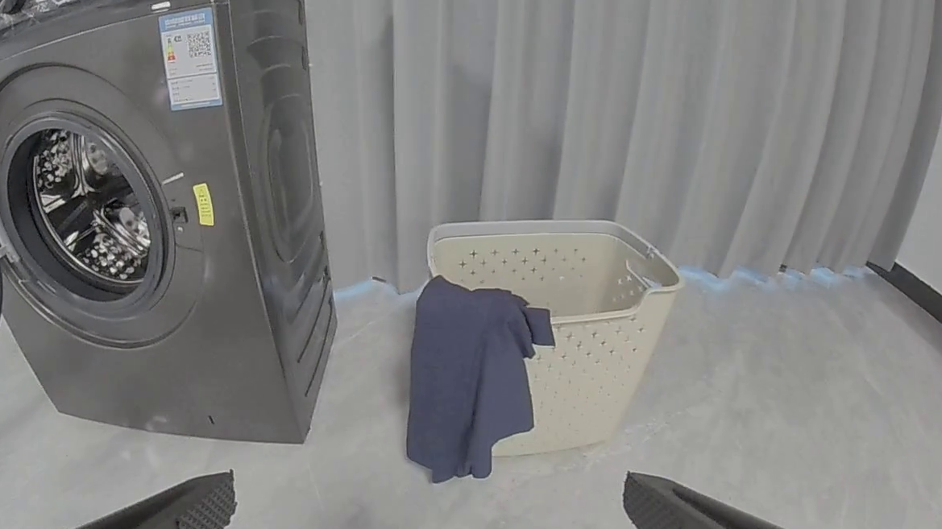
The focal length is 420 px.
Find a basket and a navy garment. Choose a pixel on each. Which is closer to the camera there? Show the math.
Basket: at (607, 291), depth ≈ 78.7 cm
Navy garment: at (474, 339), depth ≈ 51.2 cm
Compare the depths: 51.2 < 78.7
Closer to the camera: navy garment
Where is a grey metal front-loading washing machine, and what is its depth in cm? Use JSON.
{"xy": [119, 89], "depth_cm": 42.0}
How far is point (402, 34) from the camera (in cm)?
86.6
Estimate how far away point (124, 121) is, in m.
0.447
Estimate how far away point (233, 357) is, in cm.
61.7
